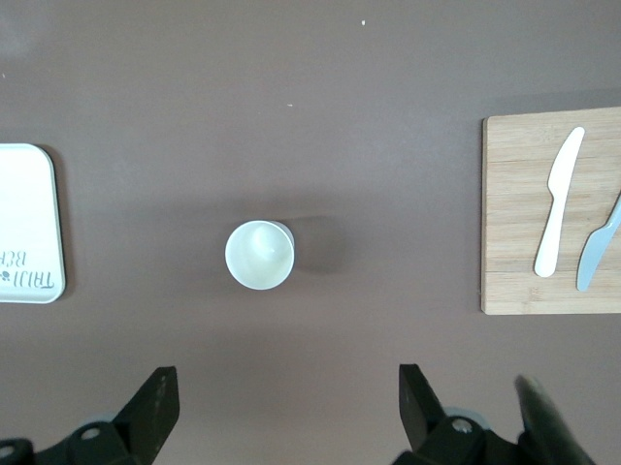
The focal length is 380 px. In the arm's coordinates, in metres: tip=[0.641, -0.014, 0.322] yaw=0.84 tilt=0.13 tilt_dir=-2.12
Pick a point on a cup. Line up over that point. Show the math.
Cup: at (259, 254)
Spot straight below the gripper: (333, 245)
Error right in the image ≈ -0.094 m
Error up in the image ≈ -0.010 m
Image right, in the arm's axes = (cos(yaw), sin(yaw)) = (cos(0.84), sin(0.84)) = (0.667, 0.745)
Image up, in the arm's axes = (-sin(yaw), cos(yaw)) = (-0.745, 0.667)
Move = error right * image right + error up * image up = -0.094 * (0.667, 0.745) + (-0.010) * (-0.745, 0.667) = (-0.055, -0.077) m
Goal = tip + move = (0.641, -0.014) + (-0.055, -0.077) = (0.586, -0.091) m
Length of the move = sqrt((-0.055)^2 + (-0.077)^2) = 0.095 m
Already lined up (within 0.02 m)? 0.095 >= 0.02, so no
